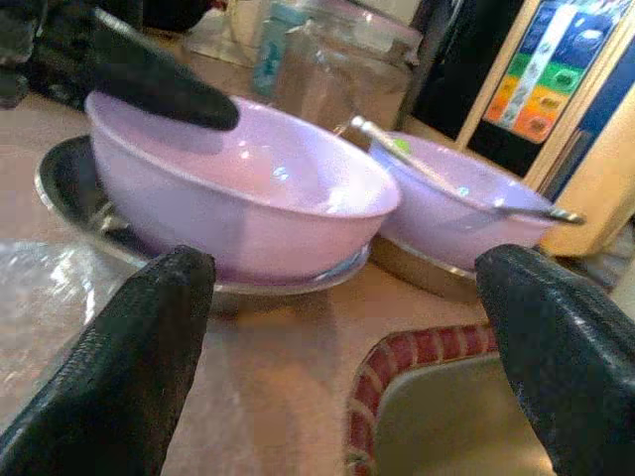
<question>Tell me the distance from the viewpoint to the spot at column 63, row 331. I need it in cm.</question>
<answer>14.6 centimeters</answer>
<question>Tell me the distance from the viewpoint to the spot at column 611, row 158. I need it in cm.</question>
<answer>30.2 centimeters</answer>
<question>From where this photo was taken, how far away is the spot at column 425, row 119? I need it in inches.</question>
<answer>17.6 inches</answer>
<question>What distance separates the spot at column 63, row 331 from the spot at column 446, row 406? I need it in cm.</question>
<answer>21.4 centimeters</answer>
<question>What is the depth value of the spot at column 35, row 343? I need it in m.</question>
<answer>0.138 meters</answer>
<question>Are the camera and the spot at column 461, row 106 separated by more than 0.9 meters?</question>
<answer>no</answer>
